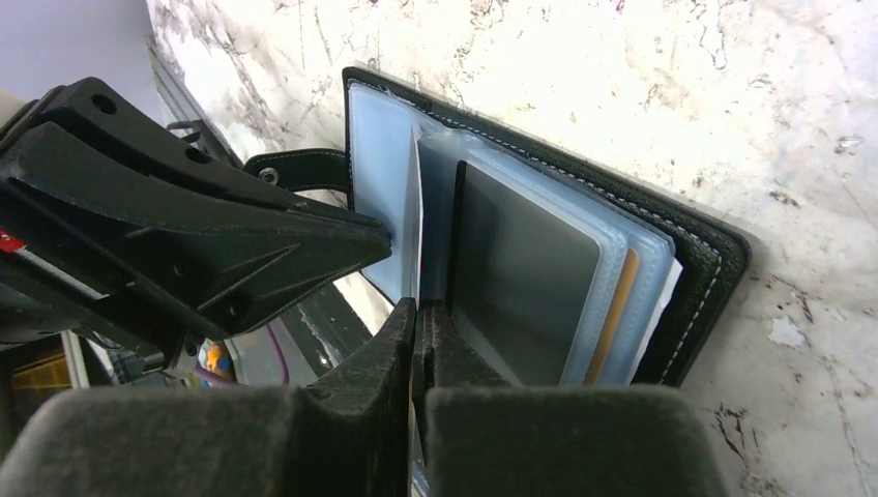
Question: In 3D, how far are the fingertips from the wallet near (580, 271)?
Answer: Something like 5.9 cm.

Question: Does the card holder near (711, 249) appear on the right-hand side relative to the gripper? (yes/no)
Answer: yes

